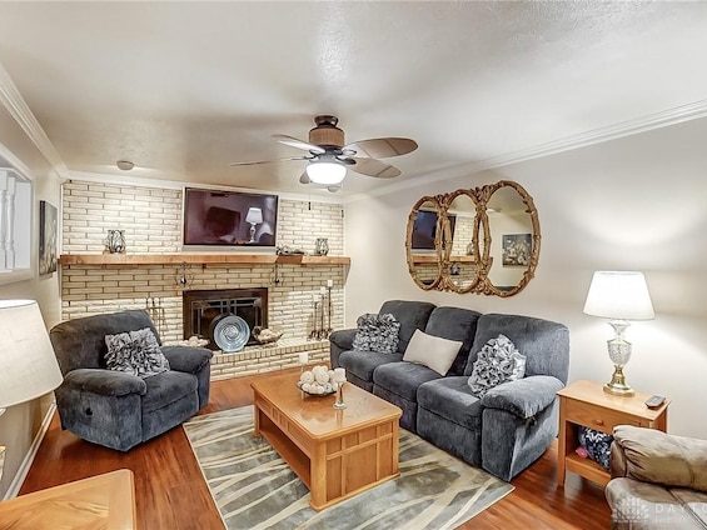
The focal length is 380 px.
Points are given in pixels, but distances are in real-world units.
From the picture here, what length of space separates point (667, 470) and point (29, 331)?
97.9 inches

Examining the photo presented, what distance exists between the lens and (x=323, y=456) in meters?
2.26

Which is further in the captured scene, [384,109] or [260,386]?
[260,386]

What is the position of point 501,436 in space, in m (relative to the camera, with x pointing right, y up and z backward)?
(0.95, -1.11, -2.48)

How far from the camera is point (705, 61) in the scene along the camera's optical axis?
189 cm

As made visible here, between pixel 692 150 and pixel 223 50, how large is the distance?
9.31ft

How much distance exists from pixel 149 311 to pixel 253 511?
3.06 m

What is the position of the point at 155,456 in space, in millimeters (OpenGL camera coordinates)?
(-1452, -1410, -2812)

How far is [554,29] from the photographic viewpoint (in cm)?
160

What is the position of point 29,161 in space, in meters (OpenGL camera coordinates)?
(-2.33, 0.74, -2.74)

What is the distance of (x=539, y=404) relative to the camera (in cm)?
251

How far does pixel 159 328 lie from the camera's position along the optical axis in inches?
179

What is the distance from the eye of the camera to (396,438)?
2.56m

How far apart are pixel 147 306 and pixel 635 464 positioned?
15.2 ft

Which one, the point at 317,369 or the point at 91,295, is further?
the point at 91,295

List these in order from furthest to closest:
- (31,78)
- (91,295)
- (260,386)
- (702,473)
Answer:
(91,295)
(260,386)
(31,78)
(702,473)

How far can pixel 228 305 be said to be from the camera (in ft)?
16.3

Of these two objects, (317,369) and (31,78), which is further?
(317,369)

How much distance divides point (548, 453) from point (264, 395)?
2179 mm

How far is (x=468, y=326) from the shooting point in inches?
141

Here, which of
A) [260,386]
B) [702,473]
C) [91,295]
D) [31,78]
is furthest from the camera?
[91,295]

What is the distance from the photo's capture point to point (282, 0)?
139cm

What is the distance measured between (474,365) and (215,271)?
3383 mm
